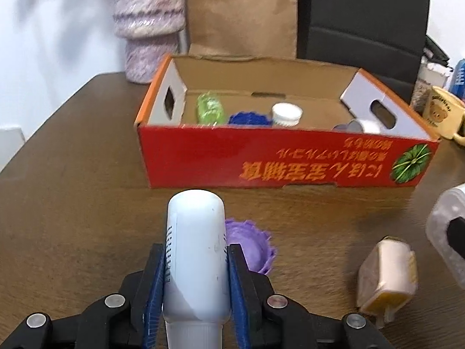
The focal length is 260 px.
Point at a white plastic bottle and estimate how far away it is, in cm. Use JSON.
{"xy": [195, 258], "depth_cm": 10.3}
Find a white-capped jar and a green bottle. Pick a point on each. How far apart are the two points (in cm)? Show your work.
White-capped jar: pixel (286, 114), depth ~ 33.0 cm
Green bottle: pixel (210, 108), depth ~ 30.6 cm
Gap in the image plane ~ 10.3 cm
Depth gap = 33.0 - 30.6 = 2.4 cm
Straight-line distance = sqrt(gap in the image plane**2 + depth gap**2) = sqrt(10.3**2 + 2.4**2) = 10.6 cm
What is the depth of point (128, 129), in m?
0.340
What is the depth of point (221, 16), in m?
0.406
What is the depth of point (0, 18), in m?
0.451
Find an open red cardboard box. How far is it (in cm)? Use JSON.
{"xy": [283, 164], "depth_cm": 22.6}
